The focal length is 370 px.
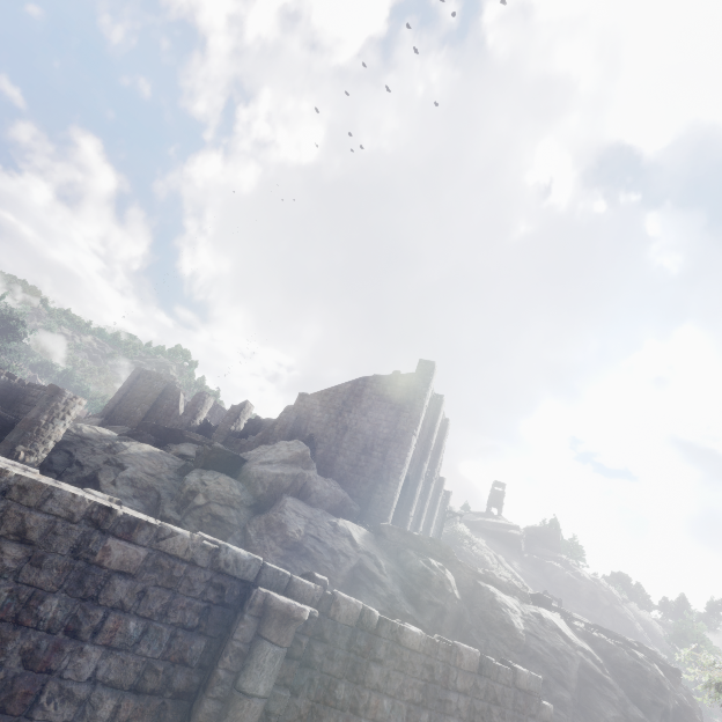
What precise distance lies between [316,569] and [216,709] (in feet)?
36.3

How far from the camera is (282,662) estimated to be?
19.6 feet

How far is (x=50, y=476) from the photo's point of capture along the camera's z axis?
751 inches

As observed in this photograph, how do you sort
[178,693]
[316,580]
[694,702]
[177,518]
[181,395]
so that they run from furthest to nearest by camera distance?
[181,395]
[694,702]
[177,518]
[316,580]
[178,693]

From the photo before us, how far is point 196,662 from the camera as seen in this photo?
5666 mm

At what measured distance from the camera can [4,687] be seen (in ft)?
14.9

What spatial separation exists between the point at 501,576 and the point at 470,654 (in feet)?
44.7

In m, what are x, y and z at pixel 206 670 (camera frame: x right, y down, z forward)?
(-2.39, 4.83, 5.71)

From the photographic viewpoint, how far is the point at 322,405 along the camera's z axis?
29542 millimetres

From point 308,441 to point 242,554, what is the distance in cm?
2248

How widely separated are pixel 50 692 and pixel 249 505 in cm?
1394

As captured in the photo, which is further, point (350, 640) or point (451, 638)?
point (451, 638)

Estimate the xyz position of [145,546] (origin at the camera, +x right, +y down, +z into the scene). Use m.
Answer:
(-3.29, 2.87, 5.62)

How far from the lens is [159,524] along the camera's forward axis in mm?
5857

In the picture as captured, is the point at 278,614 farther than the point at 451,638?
No

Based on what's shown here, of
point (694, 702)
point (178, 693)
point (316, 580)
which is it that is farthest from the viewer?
point (694, 702)

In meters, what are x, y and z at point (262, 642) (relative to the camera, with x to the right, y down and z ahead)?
(-1.54, 4.41, 5.74)

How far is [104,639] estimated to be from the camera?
516cm

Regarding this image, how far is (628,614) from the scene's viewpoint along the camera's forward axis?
57296 millimetres

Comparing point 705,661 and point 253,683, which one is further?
point 705,661

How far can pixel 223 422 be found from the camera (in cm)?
3092

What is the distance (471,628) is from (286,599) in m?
15.0

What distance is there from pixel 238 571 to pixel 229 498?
41.5 feet
